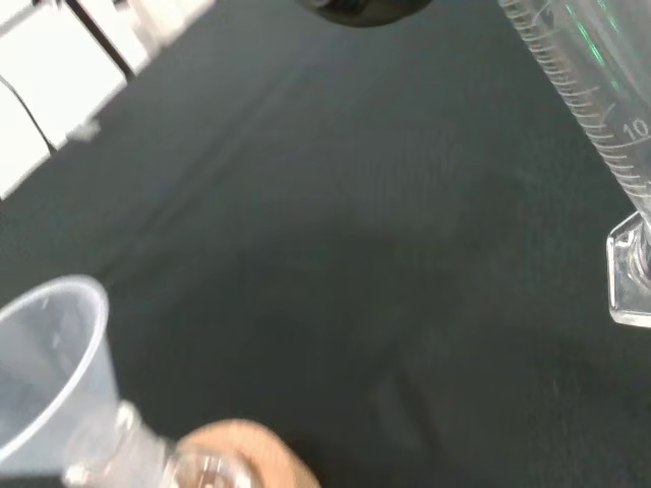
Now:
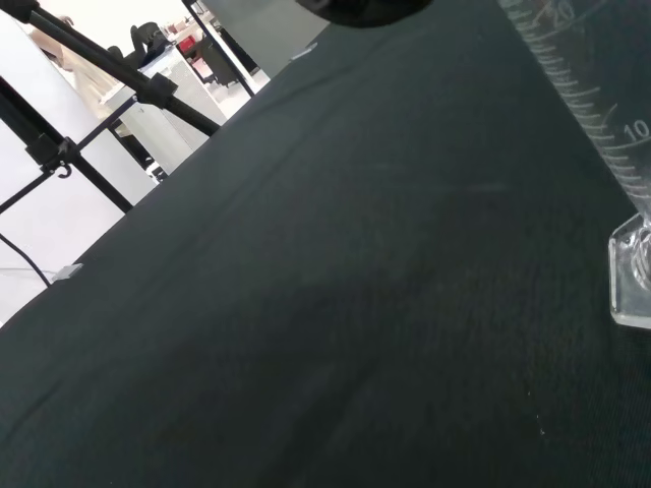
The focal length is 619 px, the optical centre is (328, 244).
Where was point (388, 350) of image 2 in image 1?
[443, 302]
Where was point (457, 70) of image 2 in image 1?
[495, 27]
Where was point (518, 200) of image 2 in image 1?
[549, 196]
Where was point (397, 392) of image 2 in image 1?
[453, 338]
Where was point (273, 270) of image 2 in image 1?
[327, 200]
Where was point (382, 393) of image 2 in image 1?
[441, 336]
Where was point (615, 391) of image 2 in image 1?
[610, 369]
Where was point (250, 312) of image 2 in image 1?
[311, 237]
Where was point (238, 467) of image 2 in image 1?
[326, 369]
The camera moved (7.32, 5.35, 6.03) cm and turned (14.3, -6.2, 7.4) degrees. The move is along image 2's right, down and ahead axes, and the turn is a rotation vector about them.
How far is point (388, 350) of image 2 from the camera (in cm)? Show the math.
In image 1: (443, 302)
Lens distortion: small
With the camera's turn undone = (443, 302) rotated by (-14.3, 6.2, -7.4) degrees = (540, 447)
Parallax in x = 540 - 388 = 152 px
Pixels from centre = 540 - 328 = 212 px
Depth = (focal length × move right - pixels from centre × move ahead) / parallax = (619 × 7.32 - 212 × 6.03) / 152 = (4531.08 - 1278.36) / 152 = 3252.72 / 152 = 21.4 cm
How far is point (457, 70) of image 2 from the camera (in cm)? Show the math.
In image 1: (495, 27)
Lens distortion: small
With the camera's turn undone = (495, 27) rotated by (-14.3, 6.2, -7.4) degrees = (538, 162)
Parallax in y = 162 - 70 = 92 px
Pixels from centre = 162 - 244 = -82 px
Depth = (focal length × move down - pixels from centre × move ahead) / parallax = (619 × 5.35 - (-82) × 6.03) / 92 = (3311.65 - (-494.46)) / 92 = 3806.11 / 92 = 41.4 cm
